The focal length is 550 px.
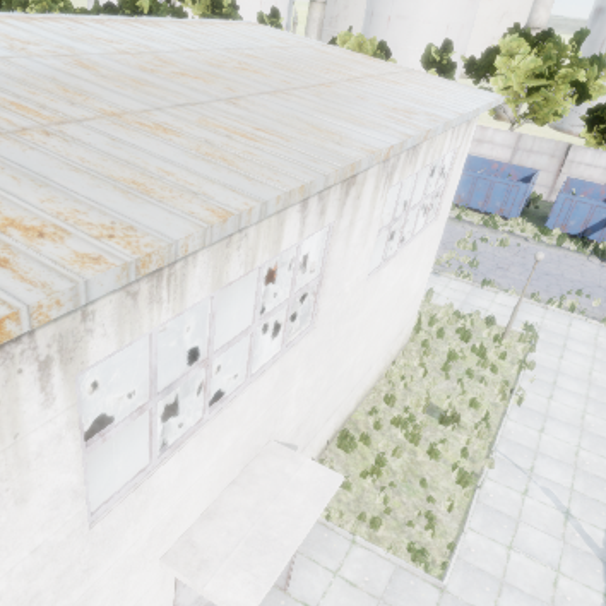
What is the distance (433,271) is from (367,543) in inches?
640

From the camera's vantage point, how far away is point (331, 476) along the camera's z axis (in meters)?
9.39

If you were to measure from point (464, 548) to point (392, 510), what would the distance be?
1718 mm

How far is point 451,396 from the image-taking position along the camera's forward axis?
17528 mm

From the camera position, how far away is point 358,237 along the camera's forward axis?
413 inches

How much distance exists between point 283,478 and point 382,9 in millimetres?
70690

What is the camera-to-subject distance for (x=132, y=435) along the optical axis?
44.2 feet

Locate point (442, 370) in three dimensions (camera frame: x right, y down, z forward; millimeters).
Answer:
(4568, 2336, 18701)

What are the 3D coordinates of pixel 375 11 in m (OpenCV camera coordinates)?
(8.15, -34.03, 69.79)

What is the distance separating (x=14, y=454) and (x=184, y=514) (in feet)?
12.9

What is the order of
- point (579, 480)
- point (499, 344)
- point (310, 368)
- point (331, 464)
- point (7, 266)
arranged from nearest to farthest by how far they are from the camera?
point (7, 266), point (310, 368), point (331, 464), point (579, 480), point (499, 344)

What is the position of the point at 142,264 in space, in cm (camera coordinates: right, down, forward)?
(-128, -29, 429)

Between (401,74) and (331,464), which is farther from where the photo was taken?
(401,74)

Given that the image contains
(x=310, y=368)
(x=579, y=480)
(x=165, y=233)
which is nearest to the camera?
(x=165, y=233)

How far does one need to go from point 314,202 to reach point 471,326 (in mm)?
15359

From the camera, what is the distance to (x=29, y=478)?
174 inches

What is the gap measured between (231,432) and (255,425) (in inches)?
35.1

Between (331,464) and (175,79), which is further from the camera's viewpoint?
(331,464)

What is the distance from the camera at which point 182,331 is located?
59.8 feet

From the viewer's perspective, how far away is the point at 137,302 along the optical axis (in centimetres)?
505

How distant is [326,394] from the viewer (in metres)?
12.4

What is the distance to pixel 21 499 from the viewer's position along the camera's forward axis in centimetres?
440
